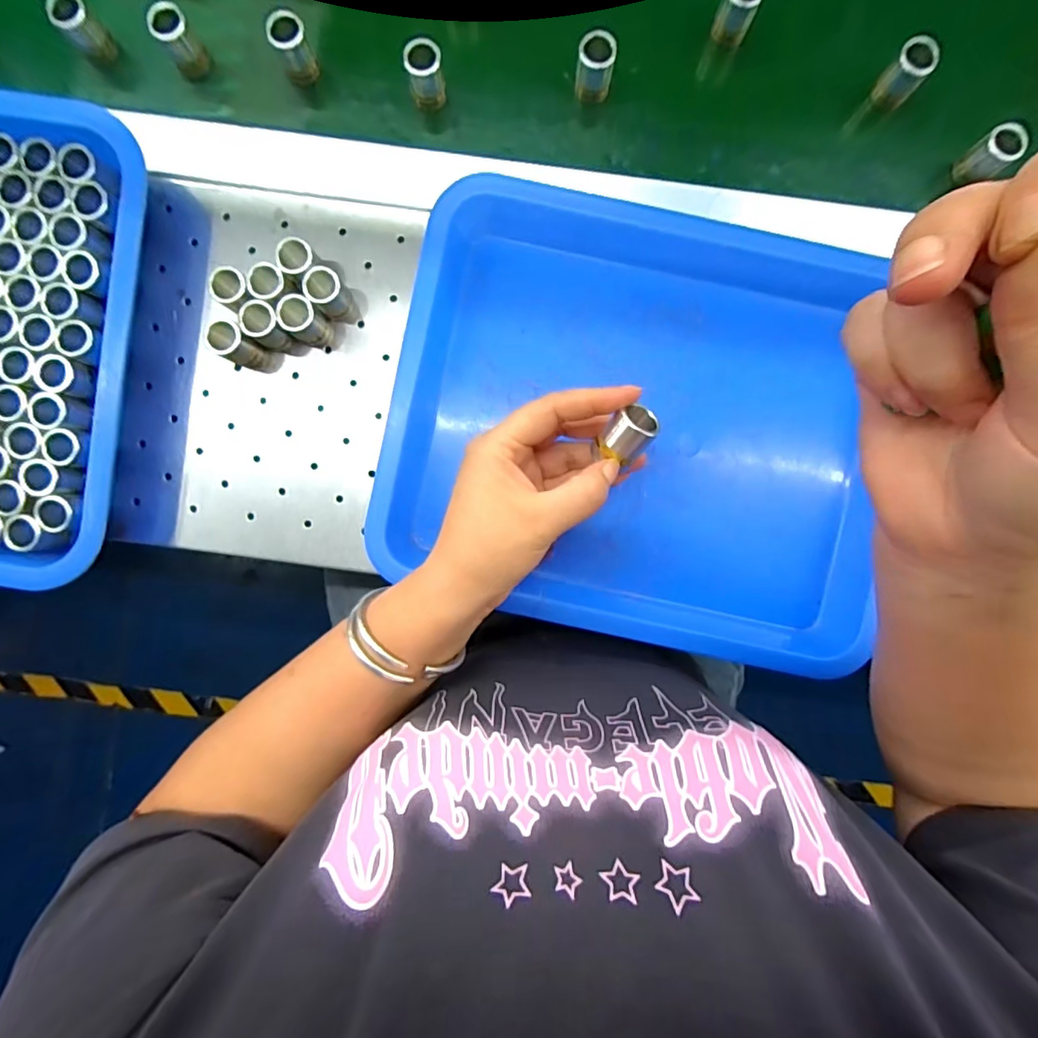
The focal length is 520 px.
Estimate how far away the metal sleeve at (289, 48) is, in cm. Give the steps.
Endpoints: (277, 9), (306, 87)
True size ≈ 5.4 cm
Apparent size = √((306 - 277)² + (87 - 9)²) = 83 px
Depth = focal length × true size / apparent size = 520 × 5.4 / 83 = 33.8 cm
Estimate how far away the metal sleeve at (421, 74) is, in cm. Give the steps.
Endpoints: (419, 36), (428, 111)
True size ≈ 4.9 cm
Apparent size = √((428 - 419)² + (111 - 36)²) = 76 px
Depth = focal length × true size / apparent size = 520 × 4.9 / 76 = 33.5 cm
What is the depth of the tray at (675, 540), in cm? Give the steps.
Endpoints: (388, 410), (872, 514)
True size ≈ 31.3 cm
Apparent size = √((872 - 388)² + (514 - 410)²) = 495 px
Depth = focal length × true size / apparent size = 520 × 31.3 / 495 = 32.9 cm
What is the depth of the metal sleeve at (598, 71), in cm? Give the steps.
Endpoints: (600, 29), (591, 104)
True size ≈ 5.0 cm
Apparent size = √((600 - 591)² + (104 - 29)²) = 76 px
Depth = focal length × true size / apparent size = 520 × 5.0 / 76 = 34.2 cm
